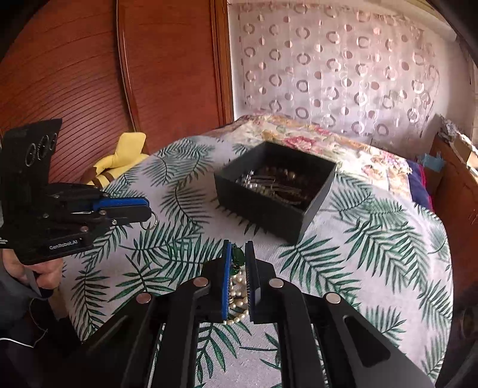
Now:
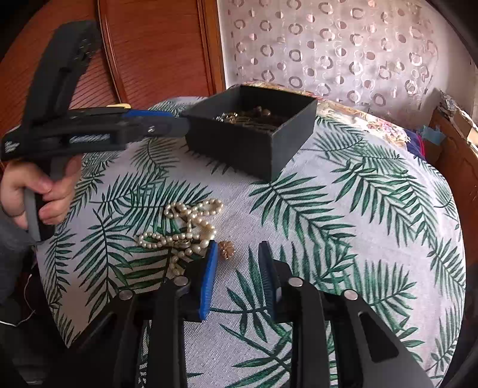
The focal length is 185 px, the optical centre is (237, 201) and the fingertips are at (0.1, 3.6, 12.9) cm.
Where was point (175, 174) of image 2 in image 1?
[210, 231]
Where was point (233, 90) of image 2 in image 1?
[259, 148]
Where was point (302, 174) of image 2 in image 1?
[321, 236]
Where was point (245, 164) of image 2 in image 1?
[275, 229]
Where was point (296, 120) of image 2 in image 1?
[320, 192]
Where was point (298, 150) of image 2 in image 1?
[317, 212]
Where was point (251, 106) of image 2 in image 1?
[275, 163]
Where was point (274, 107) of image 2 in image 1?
[298, 169]
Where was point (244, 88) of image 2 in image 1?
[268, 145]
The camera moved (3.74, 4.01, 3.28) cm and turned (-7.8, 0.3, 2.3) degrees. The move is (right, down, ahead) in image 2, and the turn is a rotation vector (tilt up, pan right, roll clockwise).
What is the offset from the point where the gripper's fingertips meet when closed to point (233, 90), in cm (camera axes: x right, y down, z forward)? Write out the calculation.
In image 1: (259, 148)
Lens distortion: too large to triangulate
Estimated depth ≈ 24.7 cm
Right of the camera ≈ -0.7 cm
Down from the camera ≈ -17.2 cm
From the fingertips = (right, down, depth) − fingertips = (-0.7, -17.2, 24.7) − (0.1, 3.6, 12.9) = (-0.8, -20.8, 11.8) cm
Between the fingers? no
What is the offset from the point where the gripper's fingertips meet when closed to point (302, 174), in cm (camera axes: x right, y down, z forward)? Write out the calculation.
In image 1: (321, 236)
Lens distortion: too large to triangulate
Estimated depth ≈ 19.0 cm
Right of the camera ≈ 7.0 cm
Down from the camera ≈ -3.0 cm
From the fingertips = (right, down, depth) − fingertips = (7.0, -3.0, 19.0) − (0.1, 3.6, 12.9) = (6.9, -6.6, 6.1) cm
Between the fingers? no
